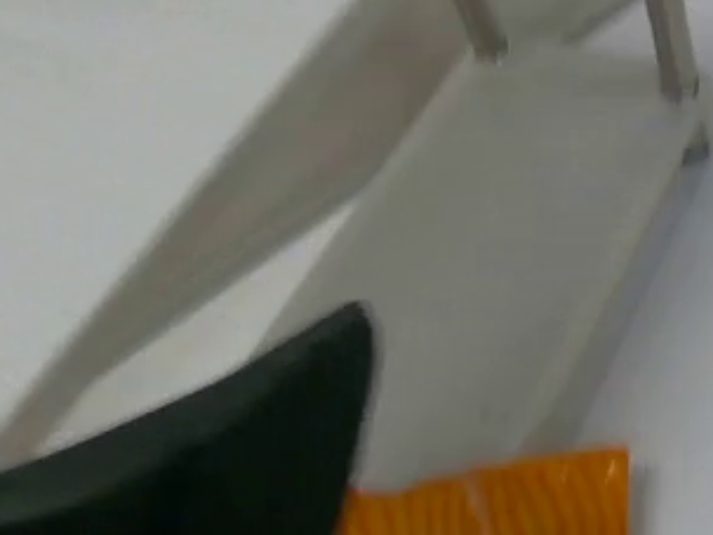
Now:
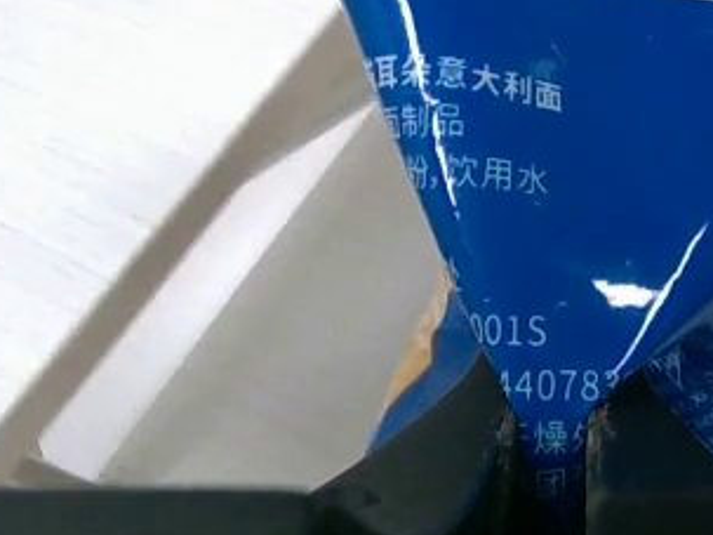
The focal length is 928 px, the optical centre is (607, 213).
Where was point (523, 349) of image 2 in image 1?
moved
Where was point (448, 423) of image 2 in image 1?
on the gripper
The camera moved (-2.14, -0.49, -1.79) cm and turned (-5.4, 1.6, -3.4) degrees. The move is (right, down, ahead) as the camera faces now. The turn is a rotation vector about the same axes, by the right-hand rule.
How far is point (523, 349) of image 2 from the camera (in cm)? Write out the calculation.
In image 1: it moved, so can't triangulate
Depth by eye ≈ 10.5 cm
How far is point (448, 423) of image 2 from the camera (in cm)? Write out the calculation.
In image 1: it moves with the camera, so can't triangulate
Depth by eye ≈ 9.4 cm
